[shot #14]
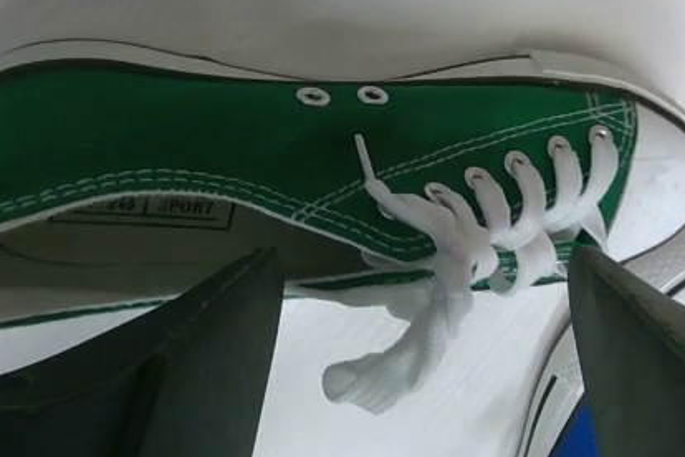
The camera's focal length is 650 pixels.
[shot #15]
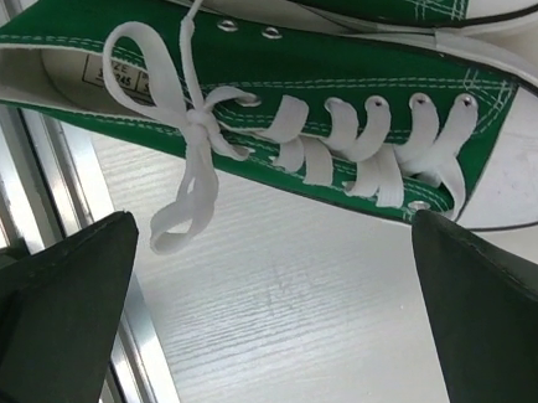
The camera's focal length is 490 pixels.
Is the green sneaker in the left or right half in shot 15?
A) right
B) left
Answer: A
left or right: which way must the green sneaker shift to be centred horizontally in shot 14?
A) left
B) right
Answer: B
